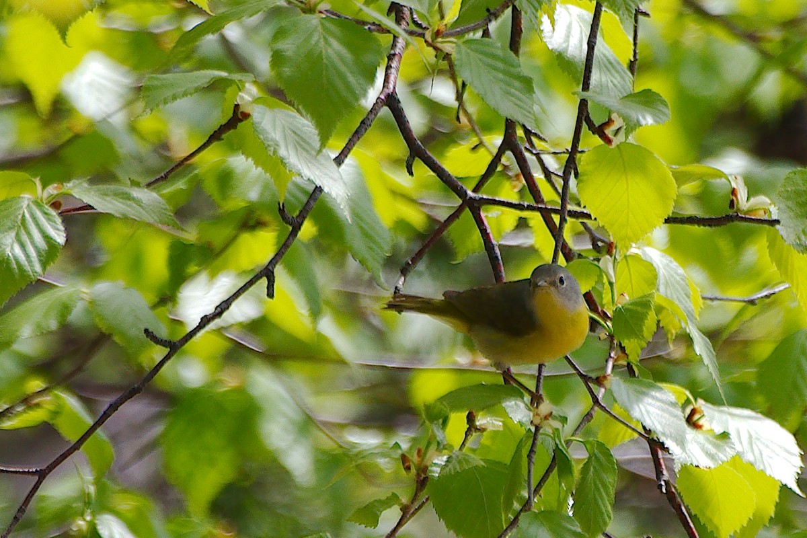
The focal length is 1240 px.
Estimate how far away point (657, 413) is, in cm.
50.7
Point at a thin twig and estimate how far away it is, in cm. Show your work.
Position in the image: (448, 182)
Edges: (388, 98), (503, 280)
Apparent span = √((503 - 388)² + (280 - 98)²) = 215 px
Actual span ≈ 10.3 cm
Depth = focal length · actual span / apparent span = 1240 · 10.3 / 215 = 59.4 cm
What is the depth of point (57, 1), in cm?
53.8
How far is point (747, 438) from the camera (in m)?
0.550
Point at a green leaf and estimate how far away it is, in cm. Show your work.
Position in the image: (682, 304)
Edges: (653, 249), (723, 400)
Apparent span = √((723 - 653)² + (400 - 249)²) = 166 px
Actual span ≈ 7.7 cm
Depth = focal length · actual span / apparent span = 1240 · 7.7 / 166 = 57.5 cm
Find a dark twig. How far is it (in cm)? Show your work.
Position in the image: (186, 158)
Edges: (62, 214), (247, 116)
Apparent span = √((247 - 62)² + (214 - 116)²) = 209 px
Actual span ≈ 9.0 cm
Depth = focal length · actual span / apparent span = 1240 · 9.0 / 209 = 53.4 cm
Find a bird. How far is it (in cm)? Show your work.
Position in the image: (513, 315)
Edges: (384, 307), (588, 319)
Apparent span = √((588 - 384)² + (319 - 307)²) = 204 px
Actual span ≈ 10.9 cm
Depth = focal length · actual span / apparent span = 1240 · 10.9 / 204 = 66.3 cm
